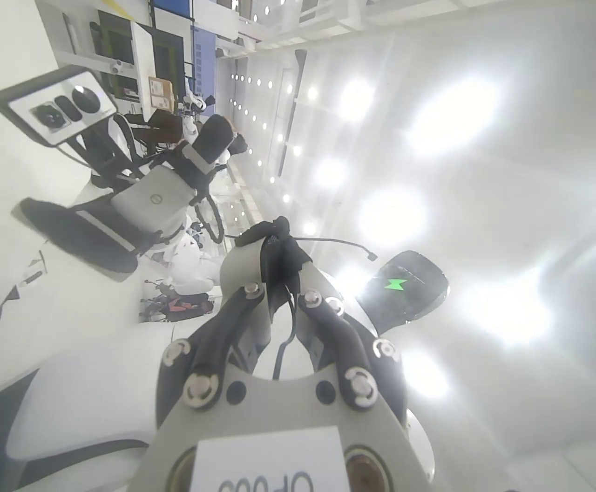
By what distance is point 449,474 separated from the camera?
11.136 ft

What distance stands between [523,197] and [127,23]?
17.533 feet

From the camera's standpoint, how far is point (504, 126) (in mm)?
2985

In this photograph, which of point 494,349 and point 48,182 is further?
point 494,349

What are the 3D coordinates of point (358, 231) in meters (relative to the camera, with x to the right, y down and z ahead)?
(1.598, -0.280, 4.594)

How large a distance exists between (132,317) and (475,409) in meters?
5.215

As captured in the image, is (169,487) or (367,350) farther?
(367,350)

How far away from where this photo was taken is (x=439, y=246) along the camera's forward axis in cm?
356.0

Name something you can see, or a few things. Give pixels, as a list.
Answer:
- zip tie (338, 241)

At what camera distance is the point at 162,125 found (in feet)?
6.648

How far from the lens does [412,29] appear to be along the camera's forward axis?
3.763 meters

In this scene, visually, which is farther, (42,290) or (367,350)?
(42,290)

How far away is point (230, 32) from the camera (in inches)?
197.41

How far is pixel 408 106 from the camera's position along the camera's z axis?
384.0cm

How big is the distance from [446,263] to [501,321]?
3.365 feet

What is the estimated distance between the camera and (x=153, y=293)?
3350 mm

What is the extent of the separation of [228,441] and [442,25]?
565.5 cm

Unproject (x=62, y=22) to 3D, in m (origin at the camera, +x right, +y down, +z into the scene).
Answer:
(-1.795, -1.779, 1.663)
